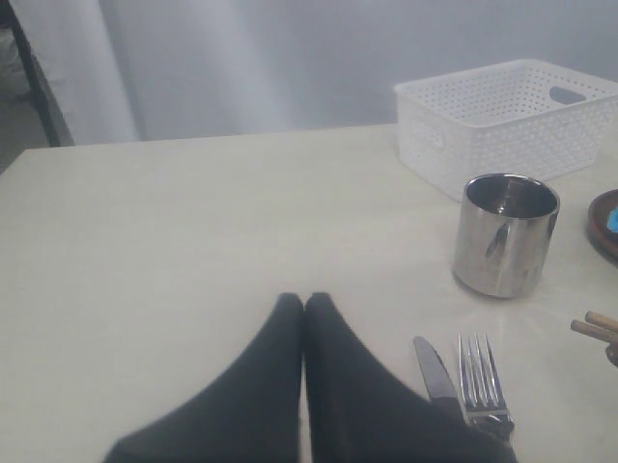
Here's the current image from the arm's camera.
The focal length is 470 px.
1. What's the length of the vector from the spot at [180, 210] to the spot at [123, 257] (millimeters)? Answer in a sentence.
The vector from the spot at [180, 210] to the spot at [123, 257] has a length of 88 mm.
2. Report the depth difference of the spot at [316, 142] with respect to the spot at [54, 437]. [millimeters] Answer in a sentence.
The distance from the camera to the spot at [316, 142] exceeds that to the spot at [54, 437] by 356 mm.
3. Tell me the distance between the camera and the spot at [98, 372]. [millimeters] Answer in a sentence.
The spot at [98, 372] sits 346 mm from the camera.
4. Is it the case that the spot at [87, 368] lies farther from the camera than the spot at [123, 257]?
no
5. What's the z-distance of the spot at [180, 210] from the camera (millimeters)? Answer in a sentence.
The spot at [180, 210] is at a depth of 526 mm.
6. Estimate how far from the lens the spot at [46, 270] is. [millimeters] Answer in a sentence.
The range from the camera to the spot at [46, 270] is 448 mm.
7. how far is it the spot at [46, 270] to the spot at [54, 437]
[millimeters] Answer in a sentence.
The distance separating the spot at [46, 270] and the spot at [54, 437] is roughly 185 mm.
